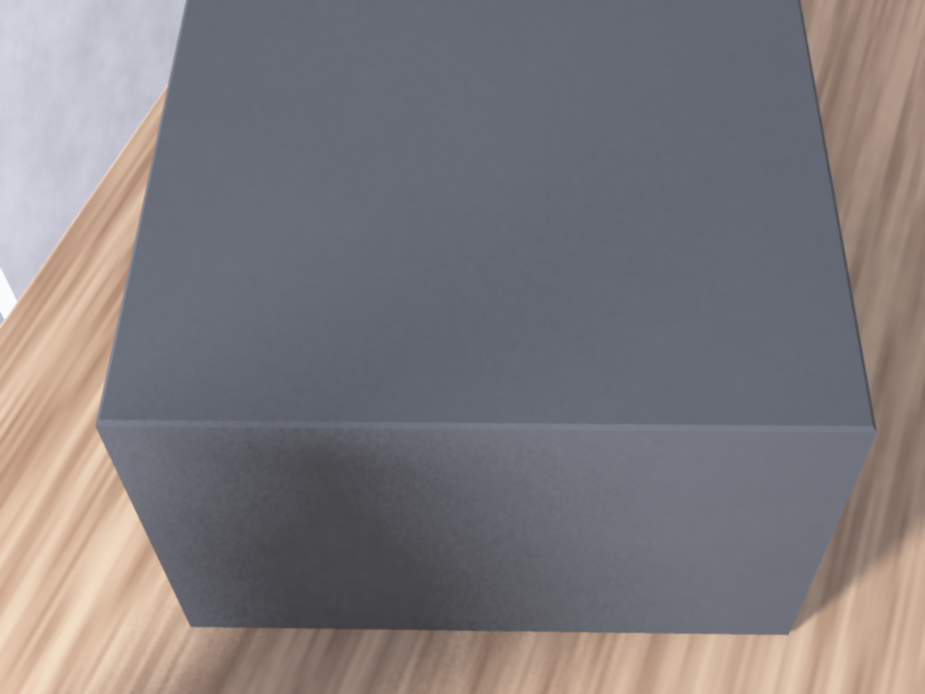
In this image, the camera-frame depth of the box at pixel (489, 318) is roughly 24.3 cm.
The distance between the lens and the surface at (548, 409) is 23.1 cm.
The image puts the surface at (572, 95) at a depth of 27.5 cm.
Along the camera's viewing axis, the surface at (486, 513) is 25.6 cm out.
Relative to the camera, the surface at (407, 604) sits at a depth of 29.1 cm.
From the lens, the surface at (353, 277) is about 24.9 cm away.
